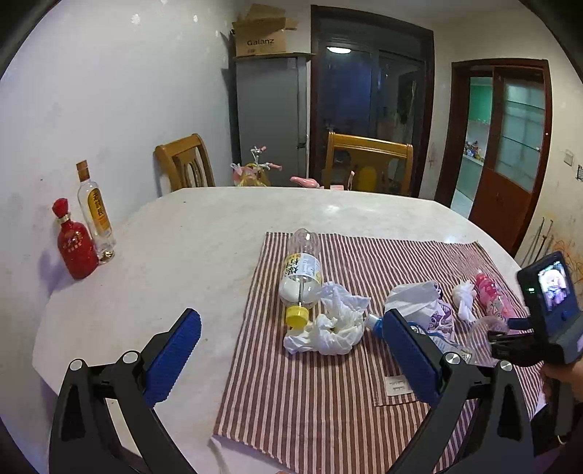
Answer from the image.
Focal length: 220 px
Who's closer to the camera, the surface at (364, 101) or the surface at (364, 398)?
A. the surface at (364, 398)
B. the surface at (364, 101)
A
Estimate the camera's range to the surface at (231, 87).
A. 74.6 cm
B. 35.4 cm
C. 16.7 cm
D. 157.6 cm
D
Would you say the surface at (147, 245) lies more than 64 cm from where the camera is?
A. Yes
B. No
B
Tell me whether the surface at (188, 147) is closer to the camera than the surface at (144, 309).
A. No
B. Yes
A
